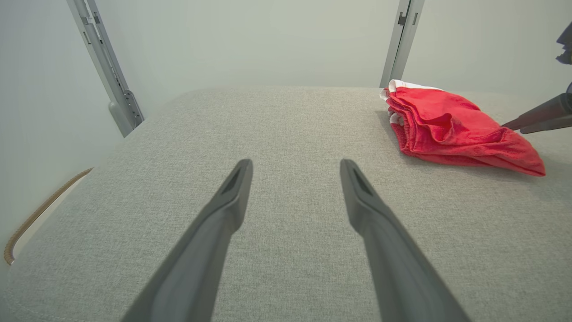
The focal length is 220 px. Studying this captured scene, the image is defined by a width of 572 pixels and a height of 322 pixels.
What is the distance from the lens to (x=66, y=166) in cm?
56.1

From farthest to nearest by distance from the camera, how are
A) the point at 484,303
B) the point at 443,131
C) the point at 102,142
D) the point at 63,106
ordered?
the point at 102,142, the point at 63,106, the point at 443,131, the point at 484,303

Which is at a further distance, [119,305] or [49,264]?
[49,264]

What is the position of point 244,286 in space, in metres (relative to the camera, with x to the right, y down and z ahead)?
(-0.036, 0.109, 0.194)

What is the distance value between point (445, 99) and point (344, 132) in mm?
152

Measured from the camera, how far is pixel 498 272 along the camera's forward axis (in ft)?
0.637

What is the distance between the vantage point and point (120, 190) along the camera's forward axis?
0.265m

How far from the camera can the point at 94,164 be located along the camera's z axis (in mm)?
654

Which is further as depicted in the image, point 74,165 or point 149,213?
point 74,165

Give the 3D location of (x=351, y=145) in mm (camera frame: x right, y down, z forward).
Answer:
(92, -22, 311)

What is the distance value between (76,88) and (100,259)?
0.631 meters

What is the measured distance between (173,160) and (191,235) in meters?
0.266

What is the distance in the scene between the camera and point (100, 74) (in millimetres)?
671

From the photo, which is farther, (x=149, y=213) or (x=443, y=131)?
(x=443, y=131)

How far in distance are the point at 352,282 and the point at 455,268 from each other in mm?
96

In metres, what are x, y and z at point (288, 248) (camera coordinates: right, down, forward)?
(0.003, 0.084, 0.212)

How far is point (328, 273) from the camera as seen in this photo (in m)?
0.199

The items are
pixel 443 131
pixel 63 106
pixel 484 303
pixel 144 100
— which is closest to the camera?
pixel 484 303

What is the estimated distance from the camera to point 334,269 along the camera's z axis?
201 millimetres

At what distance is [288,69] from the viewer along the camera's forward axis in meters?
0.774

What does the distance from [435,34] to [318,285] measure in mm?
848

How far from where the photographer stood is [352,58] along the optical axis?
74.4 cm

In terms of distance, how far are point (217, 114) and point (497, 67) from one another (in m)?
0.958
